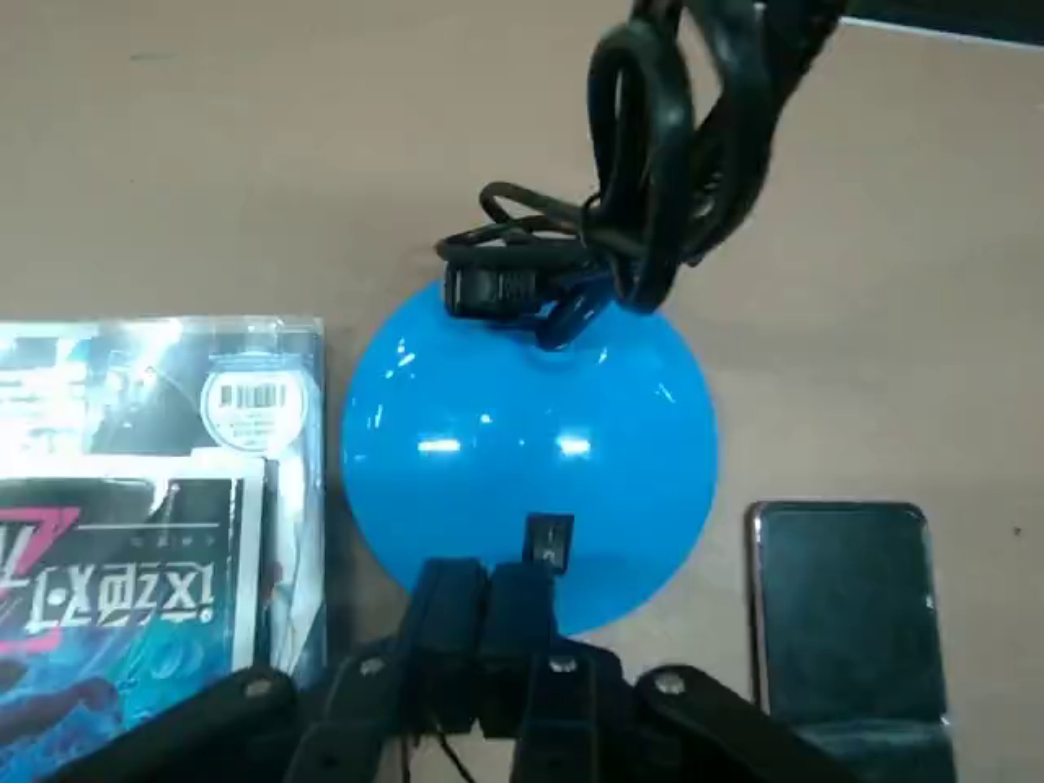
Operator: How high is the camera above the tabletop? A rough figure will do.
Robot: about 0.23m
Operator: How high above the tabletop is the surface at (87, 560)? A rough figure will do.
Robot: about 0.02m
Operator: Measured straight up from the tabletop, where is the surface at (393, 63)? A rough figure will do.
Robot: about 0.00m
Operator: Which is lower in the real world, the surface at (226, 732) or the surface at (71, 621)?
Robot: the surface at (71, 621)
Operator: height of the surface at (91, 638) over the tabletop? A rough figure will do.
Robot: about 0.02m
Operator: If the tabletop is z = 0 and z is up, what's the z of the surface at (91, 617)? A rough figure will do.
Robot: about 0.02m
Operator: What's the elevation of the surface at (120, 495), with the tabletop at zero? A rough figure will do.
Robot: about 0.02m
